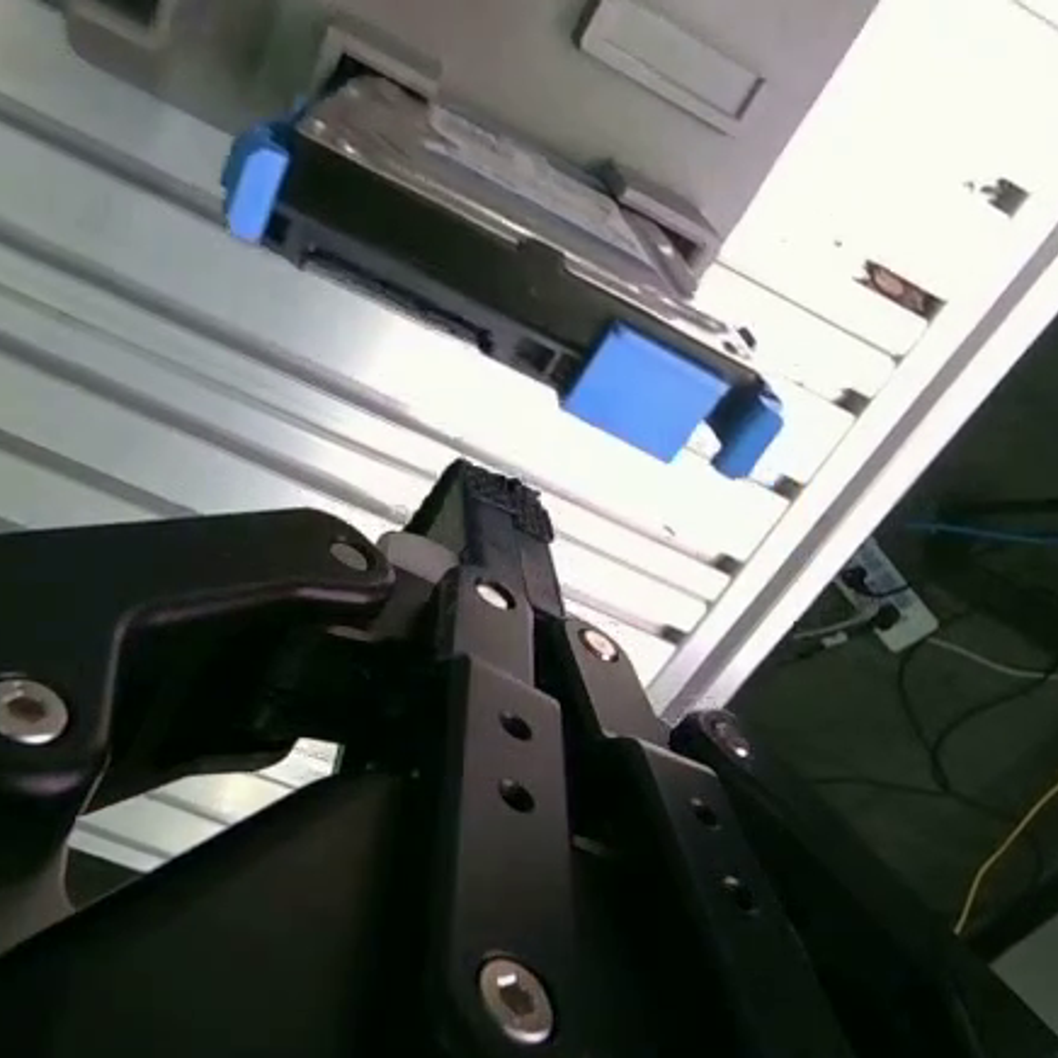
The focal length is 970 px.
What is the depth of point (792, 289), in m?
0.334
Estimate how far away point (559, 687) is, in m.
0.123
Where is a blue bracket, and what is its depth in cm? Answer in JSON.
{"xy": [636, 389], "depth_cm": 18.8}
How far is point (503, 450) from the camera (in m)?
0.371
